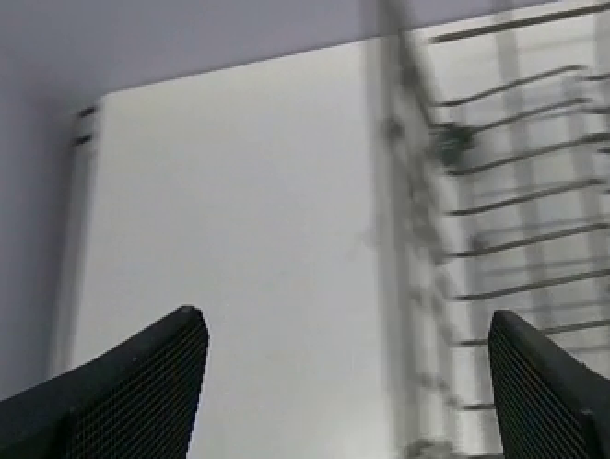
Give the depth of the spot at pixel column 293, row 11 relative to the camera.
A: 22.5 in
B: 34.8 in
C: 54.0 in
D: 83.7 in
A: 22.5 in
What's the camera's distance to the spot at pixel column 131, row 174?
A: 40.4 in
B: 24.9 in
B: 24.9 in
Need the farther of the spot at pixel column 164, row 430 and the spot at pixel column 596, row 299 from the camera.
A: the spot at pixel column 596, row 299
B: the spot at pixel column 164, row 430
A: the spot at pixel column 596, row 299
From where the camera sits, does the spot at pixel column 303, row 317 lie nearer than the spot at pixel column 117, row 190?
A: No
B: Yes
B: Yes
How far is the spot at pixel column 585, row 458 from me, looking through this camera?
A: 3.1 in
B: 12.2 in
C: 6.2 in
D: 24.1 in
A: 3.1 in
